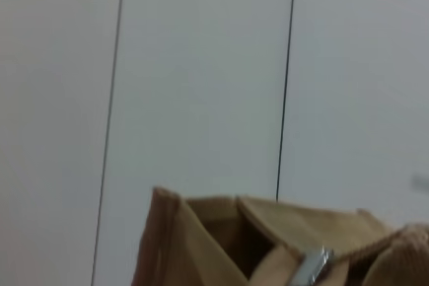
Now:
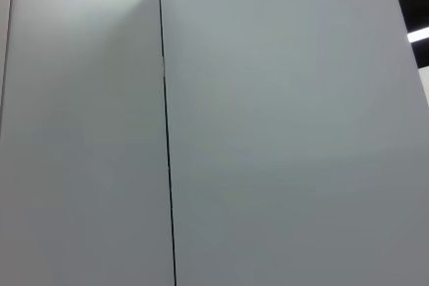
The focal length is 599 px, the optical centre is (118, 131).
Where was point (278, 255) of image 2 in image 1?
[404, 4]
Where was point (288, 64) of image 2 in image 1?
out of view
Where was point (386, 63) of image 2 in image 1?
out of view
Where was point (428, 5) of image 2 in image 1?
out of view
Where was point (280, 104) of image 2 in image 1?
out of view
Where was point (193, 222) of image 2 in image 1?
out of view
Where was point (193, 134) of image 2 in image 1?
out of view
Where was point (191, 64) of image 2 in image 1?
out of view
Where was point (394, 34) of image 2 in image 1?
out of view
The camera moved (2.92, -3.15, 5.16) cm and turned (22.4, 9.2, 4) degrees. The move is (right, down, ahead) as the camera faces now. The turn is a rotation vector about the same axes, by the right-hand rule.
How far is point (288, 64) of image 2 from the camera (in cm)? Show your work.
Match in image 1: out of view, so can't triangulate
Depth by eye ≈ 100.3 cm
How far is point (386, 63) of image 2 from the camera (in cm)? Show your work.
Match in image 1: out of view, so can't triangulate
Depth by eye ≈ 91.5 cm
